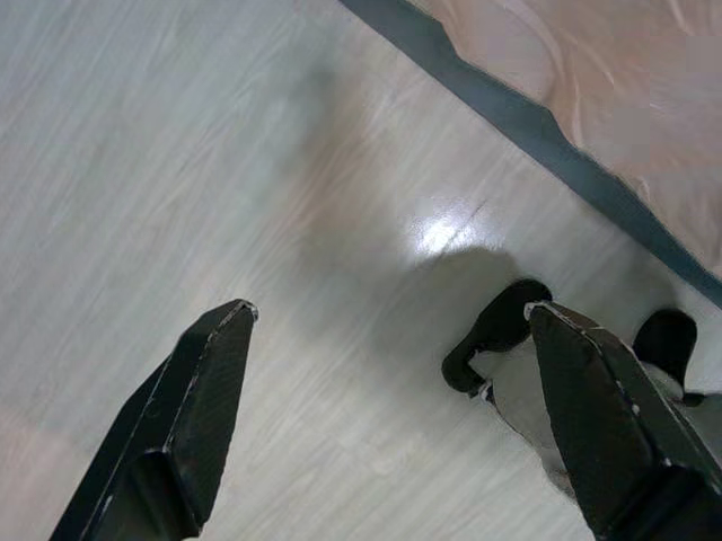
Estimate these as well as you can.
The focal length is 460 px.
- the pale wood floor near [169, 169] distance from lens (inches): 26
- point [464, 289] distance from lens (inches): 25
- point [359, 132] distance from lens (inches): 25
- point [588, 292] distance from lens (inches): 24
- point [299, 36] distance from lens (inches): 25
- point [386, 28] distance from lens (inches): 24
